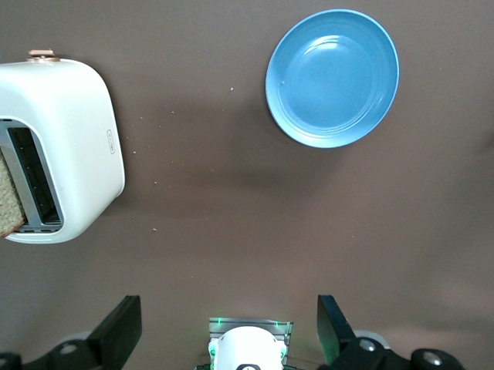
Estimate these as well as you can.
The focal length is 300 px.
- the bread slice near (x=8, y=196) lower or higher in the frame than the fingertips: higher
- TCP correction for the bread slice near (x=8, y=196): left by 28.6 centimeters, then up by 3.4 centimeters
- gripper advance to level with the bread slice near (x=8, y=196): 20.3 centimeters
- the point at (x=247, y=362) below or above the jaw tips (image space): below
